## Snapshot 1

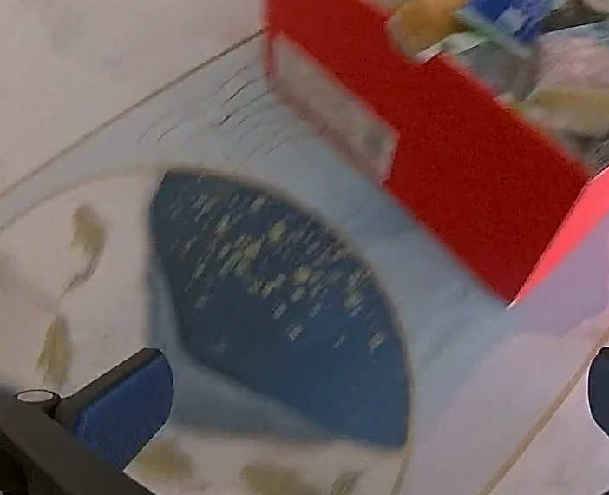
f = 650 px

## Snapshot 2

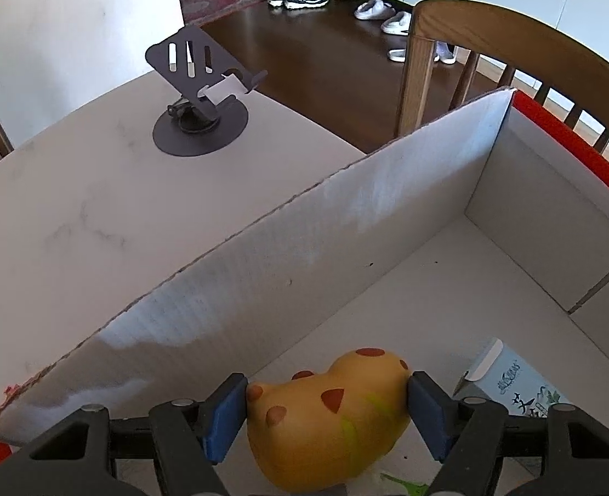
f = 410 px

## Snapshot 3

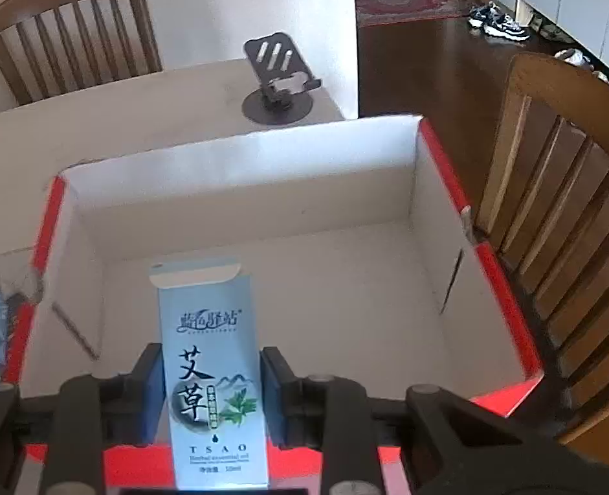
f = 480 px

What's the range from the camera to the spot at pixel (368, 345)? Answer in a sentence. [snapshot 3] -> The spot at pixel (368, 345) is at a depth of 0.352 m.
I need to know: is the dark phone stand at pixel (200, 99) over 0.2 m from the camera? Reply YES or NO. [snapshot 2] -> YES.
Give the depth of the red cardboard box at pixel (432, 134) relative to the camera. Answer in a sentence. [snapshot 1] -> Judging by eye, the red cardboard box at pixel (432, 134) is 0.297 m from the camera.
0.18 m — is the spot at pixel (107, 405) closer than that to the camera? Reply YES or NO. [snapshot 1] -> YES.
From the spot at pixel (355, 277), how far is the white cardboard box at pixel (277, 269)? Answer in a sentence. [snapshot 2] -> The actual distance between the spot at pixel (355, 277) and the white cardboard box at pixel (277, 269) is close to 0.070 m.
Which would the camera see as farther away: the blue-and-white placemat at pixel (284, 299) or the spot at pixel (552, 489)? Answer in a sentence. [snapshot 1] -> As for the blue-and-white placemat at pixel (284, 299) and the spot at pixel (552, 489), the farther away is the blue-and-white placemat at pixel (284, 299).
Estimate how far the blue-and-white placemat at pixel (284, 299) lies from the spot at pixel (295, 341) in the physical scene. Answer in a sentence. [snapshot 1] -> In the real scene, the spot at pixel (295, 341) and the blue-and-white placemat at pixel (284, 299) are separated by 0.024 m, point to point.
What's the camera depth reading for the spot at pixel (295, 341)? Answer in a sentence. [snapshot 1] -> The spot at pixel (295, 341) lies at roughly 0.314 m from the camera.
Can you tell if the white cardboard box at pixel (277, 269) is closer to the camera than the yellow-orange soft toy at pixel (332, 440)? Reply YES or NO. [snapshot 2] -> NO.
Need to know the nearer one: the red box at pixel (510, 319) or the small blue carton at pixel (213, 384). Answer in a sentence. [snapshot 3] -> Looking at the red box at pixel (510, 319) and the small blue carton at pixel (213, 384), what sits nearer the lens is the small blue carton.
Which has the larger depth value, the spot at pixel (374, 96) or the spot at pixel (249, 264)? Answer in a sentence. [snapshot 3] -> From the camera's viewpoint, the farther of the spot at pixel (374, 96) and the spot at pixel (249, 264) is the spot at pixel (374, 96).
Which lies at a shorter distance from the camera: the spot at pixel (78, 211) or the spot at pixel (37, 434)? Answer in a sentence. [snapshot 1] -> Looking at the spot at pixel (78, 211) and the spot at pixel (37, 434), what sits nearer the lens is the spot at pixel (37, 434).
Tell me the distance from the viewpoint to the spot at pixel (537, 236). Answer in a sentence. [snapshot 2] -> In camera coordinates, the spot at pixel (537, 236) has a depth of 0.222 m.
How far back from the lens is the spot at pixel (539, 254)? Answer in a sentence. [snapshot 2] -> In camera coordinates, the spot at pixel (539, 254) has a depth of 0.228 m.
